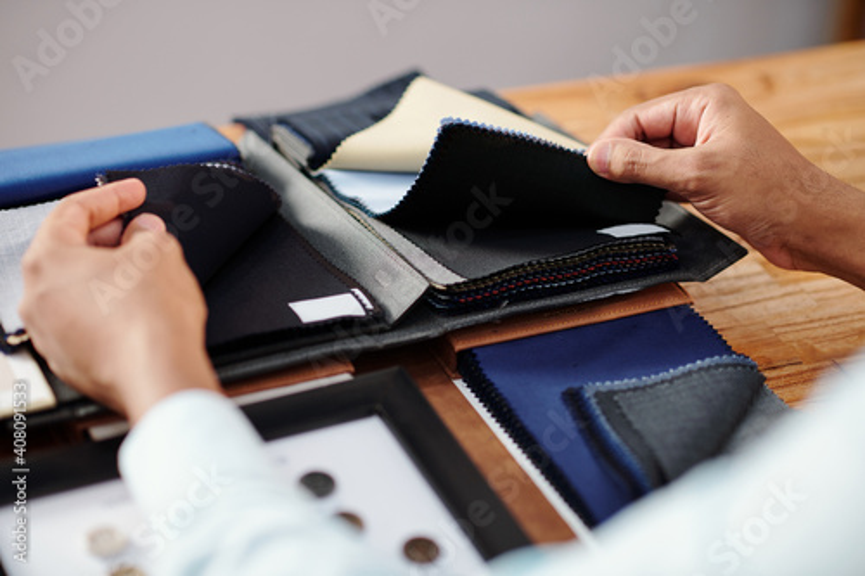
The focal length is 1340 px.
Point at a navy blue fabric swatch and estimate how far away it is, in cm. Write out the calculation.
Position in the image: (576, 365)
Endpoints: (514, 438), (694, 313)
Size in the image = sqrt((694 - 514)**2 + (438 - 313)**2) = 219 px
Actual size ~ 13.3 cm
Distance from the camera = focal length * actual size / size in the image = 1340 * 13.3 / 219 = 81.4 cm
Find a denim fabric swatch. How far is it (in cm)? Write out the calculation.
Position in the image: (346, 116)
Endpoints: (236, 120), (509, 102)
Size in the image = sqrt((509 - 236)**2 + (120 - 102)**2) = 274 px
Actual size ~ 21.9 cm
Distance from the camera = focal length * actual size / size in the image = 1340 * 21.9 / 274 = 107.1 cm
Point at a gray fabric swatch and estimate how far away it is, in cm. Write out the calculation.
Position in the image: (684, 416)
Endpoints: (620, 436), (770, 393)
Size in the image = sqrt((770 - 620)**2 + (436 - 393)**2) = 156 px
Actual size ~ 8.8 cm
Distance from the camera = focal length * actual size / size in the image = 1340 * 8.8 / 156 = 75.6 cm
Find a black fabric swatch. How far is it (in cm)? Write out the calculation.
Position in the image: (516, 187)
Endpoints: (419, 180), (661, 198)
Size in the image = sqrt((661 - 419)**2 + (198 - 180)**2) = 243 px
Actual size ~ 16.4 cm
Distance from the camera = focal length * actual size / size in the image = 1340 * 16.4 / 243 = 90.4 cm
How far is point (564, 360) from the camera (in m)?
0.831
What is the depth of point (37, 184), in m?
0.927
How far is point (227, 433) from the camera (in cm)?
66.9
